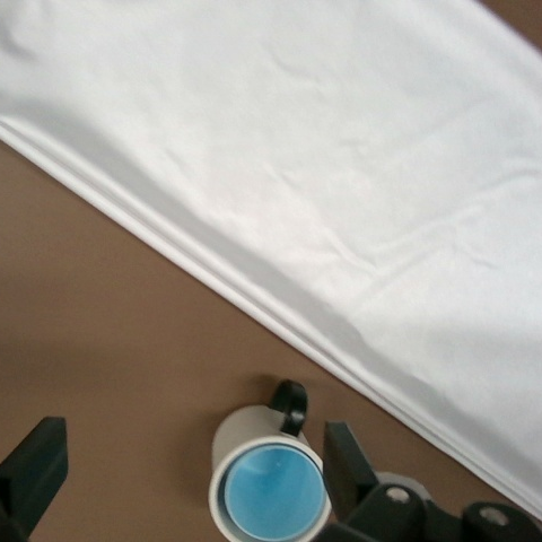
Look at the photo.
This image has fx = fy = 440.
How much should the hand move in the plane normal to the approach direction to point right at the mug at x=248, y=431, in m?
0.03 metres to the right; 0.08 metres down.
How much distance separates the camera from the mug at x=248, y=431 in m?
0.35 metres.
